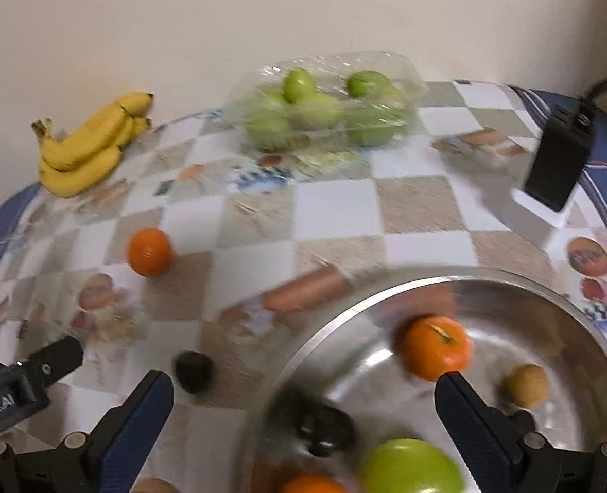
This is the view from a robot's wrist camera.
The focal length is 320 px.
Would you say the spot at (222, 282) or the spot at (165, 36) is farther from the camera?
(a) the spot at (222, 282)
(b) the spot at (165, 36)

(b)

Would you say the spot at (103, 156) or the spot at (269, 459) is farther from the camera?
(a) the spot at (269, 459)
(b) the spot at (103, 156)

(b)

Would you say the spot at (194, 185) or the spot at (301, 256) is farther from the camera?
(a) the spot at (301, 256)
(b) the spot at (194, 185)

(b)

From the camera's point of view, is the spot at (397, 243) more than 30 centimetres away?
(a) Yes
(b) No

(b)

What is the Euclidean distance between the spot at (103, 156) and the spot at (165, 36)?
(a) 9.7 centimetres
(b) 5.1 centimetres
(c) 18.7 centimetres

(c)

Tell me how far it is between the spot at (194, 185) and the spot at (397, 243).
(a) 21.0 centimetres
(b) 8.0 centimetres
(c) 12.9 centimetres

(a)

